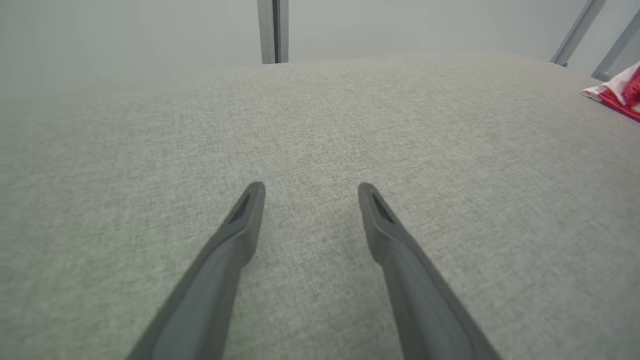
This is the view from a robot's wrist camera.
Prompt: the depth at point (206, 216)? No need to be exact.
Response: Roughly 11 cm

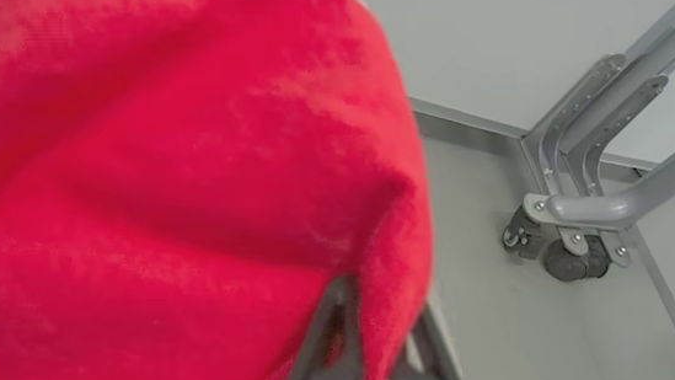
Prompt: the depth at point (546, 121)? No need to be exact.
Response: Roughly 82 cm

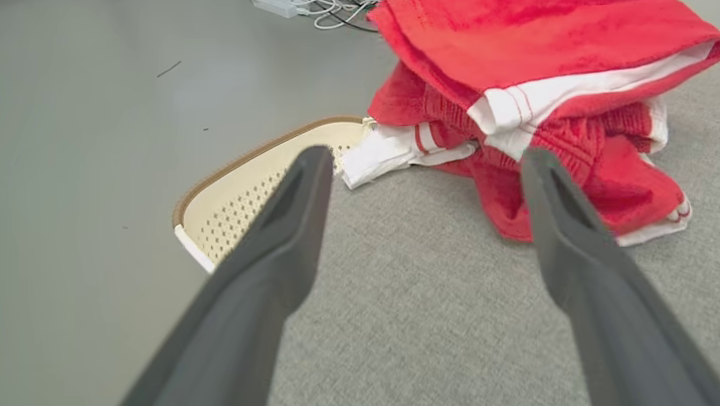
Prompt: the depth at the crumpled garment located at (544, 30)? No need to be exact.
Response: Roughly 23 cm

